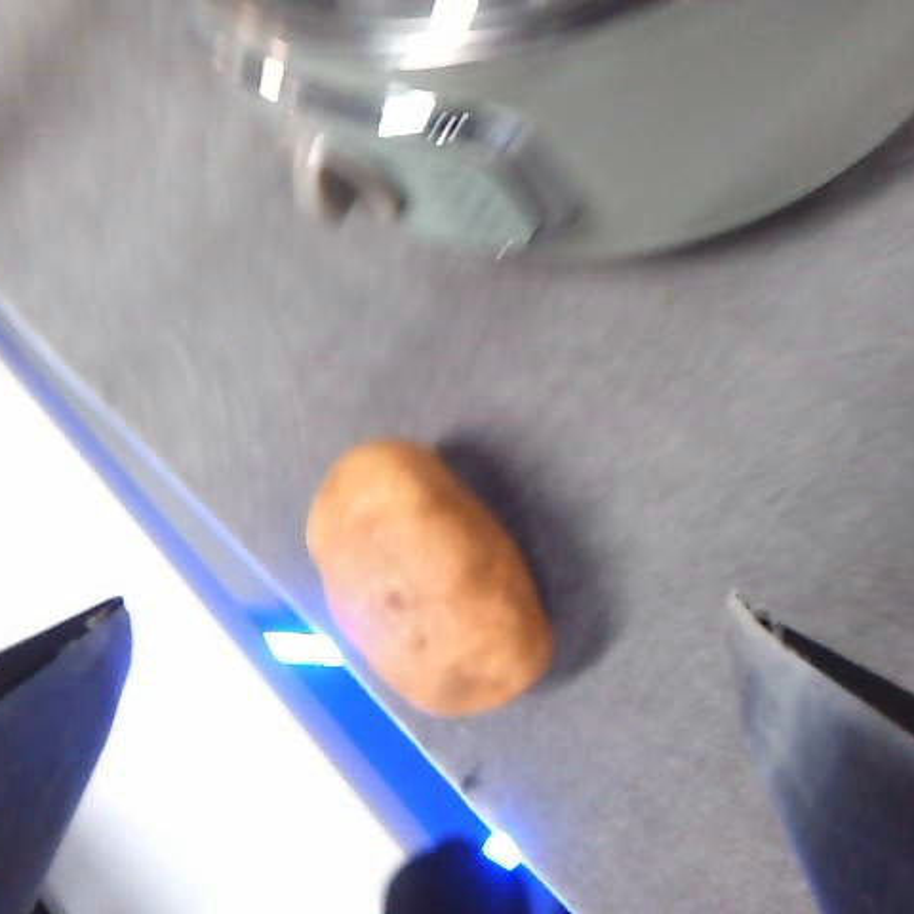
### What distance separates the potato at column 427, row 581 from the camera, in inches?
10.2 inches.

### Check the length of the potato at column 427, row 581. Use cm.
9.3 centimeters.

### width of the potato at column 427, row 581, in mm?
62 millimeters.

